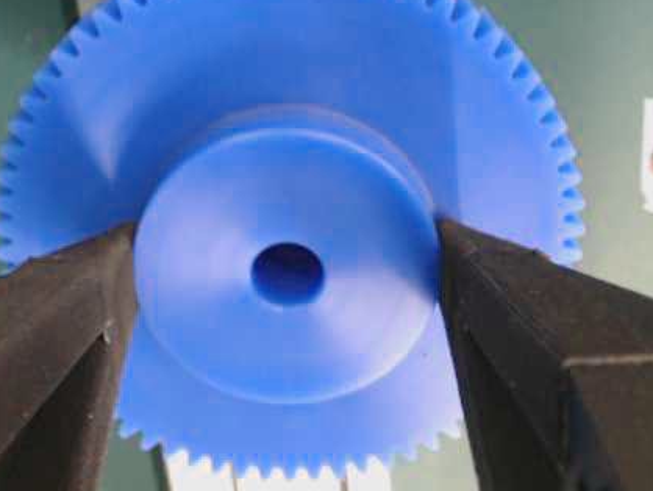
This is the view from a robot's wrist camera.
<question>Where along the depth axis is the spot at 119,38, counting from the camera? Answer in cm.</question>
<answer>15.3 centimeters.</answer>
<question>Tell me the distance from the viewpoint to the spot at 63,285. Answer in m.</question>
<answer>0.125 meters.</answer>
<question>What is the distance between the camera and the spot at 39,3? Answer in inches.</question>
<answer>9.7 inches.</answer>
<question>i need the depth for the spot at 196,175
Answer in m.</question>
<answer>0.146 meters.</answer>
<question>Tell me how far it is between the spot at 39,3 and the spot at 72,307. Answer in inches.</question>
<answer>5.8 inches.</answer>
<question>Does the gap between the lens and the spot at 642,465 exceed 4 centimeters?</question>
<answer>Yes.</answer>
